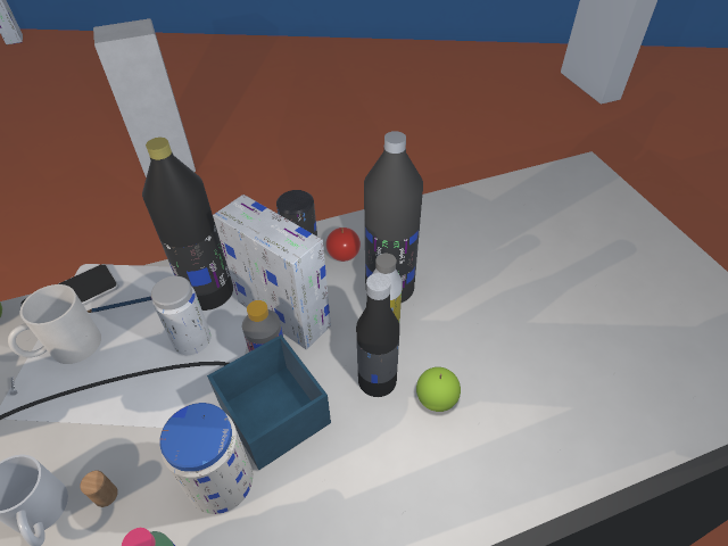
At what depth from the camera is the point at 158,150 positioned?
2.375ft

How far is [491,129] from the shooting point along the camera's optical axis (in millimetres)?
2560

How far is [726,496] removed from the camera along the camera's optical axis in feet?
2.739

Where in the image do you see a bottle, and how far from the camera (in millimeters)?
(378, 339), 709 millimeters

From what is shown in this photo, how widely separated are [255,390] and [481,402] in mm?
344

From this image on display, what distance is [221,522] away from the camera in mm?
696

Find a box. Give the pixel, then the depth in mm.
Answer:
[276,267], 760 mm

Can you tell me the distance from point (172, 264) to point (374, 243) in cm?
32.6

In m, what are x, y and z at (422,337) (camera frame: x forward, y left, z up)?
(0.889, -0.097, -0.106)

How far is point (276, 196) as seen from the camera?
88.33 inches

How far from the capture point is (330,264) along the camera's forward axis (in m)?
1.003

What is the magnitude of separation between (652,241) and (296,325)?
0.704m

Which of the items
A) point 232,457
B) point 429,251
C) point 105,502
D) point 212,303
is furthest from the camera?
point 429,251

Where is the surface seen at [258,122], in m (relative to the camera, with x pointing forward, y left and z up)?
(2.625, 0.515, 0.737)

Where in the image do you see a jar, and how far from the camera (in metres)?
(206, 457), 0.602 metres

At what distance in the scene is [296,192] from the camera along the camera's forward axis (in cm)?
95.4

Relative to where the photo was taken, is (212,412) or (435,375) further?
(435,375)

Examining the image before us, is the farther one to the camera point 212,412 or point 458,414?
point 458,414

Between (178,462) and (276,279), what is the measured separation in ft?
0.936

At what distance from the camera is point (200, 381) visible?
0.837m
